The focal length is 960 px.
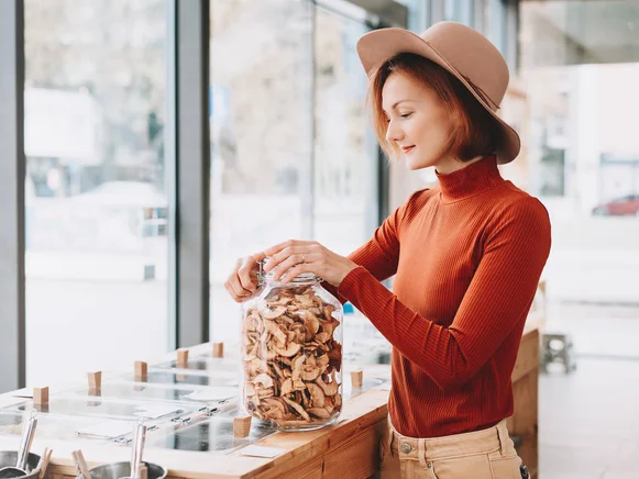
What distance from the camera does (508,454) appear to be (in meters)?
1.83

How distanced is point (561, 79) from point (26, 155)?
613 centimetres

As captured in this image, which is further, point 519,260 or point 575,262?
point 575,262

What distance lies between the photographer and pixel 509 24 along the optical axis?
8.54m

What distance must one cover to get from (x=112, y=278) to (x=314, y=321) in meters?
2.09

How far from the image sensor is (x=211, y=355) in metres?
2.77

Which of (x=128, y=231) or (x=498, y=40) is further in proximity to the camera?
(x=498, y=40)

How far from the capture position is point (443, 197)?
1.91 metres

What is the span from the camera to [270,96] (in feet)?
16.0

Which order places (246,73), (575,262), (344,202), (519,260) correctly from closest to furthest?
1. (519,260)
2. (246,73)
3. (344,202)
4. (575,262)

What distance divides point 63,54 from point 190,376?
1418 millimetres

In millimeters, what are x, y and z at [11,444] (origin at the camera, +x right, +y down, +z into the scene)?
(-562, 374, 1752)

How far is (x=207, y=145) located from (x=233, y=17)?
3.19ft

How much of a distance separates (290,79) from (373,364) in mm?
2708

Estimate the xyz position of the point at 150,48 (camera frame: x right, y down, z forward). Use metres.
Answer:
(-0.68, -0.76, 3.84)

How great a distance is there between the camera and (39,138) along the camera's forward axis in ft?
10.3

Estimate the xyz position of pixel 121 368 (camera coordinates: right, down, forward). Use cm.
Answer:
(-53, 34, 255)

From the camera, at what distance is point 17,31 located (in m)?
2.66

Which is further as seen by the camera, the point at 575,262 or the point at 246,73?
the point at 575,262

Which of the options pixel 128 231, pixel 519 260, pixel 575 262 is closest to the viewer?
pixel 519 260

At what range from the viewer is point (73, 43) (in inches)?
133

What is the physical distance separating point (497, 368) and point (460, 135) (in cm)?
44

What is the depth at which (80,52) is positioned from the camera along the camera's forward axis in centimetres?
342
